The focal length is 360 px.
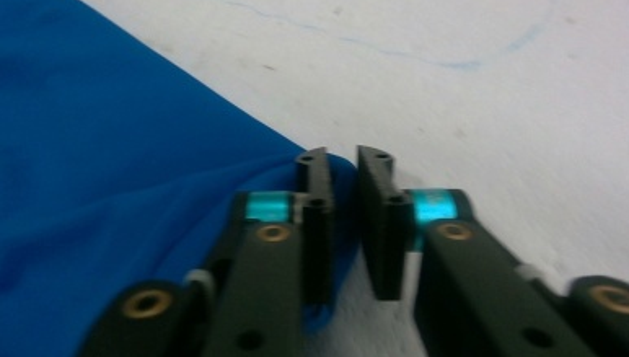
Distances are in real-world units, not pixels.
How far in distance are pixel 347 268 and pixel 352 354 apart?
0.025 m

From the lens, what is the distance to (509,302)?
0.172 feet

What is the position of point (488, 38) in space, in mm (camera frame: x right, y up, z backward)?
(64, 52, -132)

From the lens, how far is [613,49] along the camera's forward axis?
0.396 ft

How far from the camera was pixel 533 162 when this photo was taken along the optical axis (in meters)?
0.110

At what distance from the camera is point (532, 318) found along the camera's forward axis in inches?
1.94

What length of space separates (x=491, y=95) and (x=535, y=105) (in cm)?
1.4

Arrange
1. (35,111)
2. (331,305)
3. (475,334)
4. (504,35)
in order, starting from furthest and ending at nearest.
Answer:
(35,111), (504,35), (331,305), (475,334)

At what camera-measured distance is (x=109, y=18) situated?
0.594 ft

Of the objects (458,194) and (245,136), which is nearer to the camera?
(458,194)

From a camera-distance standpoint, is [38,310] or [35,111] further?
[35,111]

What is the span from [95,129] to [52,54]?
0.062 m

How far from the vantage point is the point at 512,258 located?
6.3 cm

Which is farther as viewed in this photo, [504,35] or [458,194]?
[504,35]

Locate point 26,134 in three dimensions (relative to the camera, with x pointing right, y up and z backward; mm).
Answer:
(-121, 19, -145)

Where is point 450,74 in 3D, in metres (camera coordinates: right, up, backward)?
(0.049, 0.038, -0.129)

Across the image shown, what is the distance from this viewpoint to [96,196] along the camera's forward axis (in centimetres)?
11.9

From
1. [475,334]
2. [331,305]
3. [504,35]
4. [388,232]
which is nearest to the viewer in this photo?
[475,334]

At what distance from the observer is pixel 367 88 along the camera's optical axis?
13.3 centimetres

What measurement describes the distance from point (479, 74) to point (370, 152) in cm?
5.9

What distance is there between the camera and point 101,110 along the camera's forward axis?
0.466ft

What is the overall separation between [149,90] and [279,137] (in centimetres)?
6.2

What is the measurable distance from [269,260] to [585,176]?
9.9cm
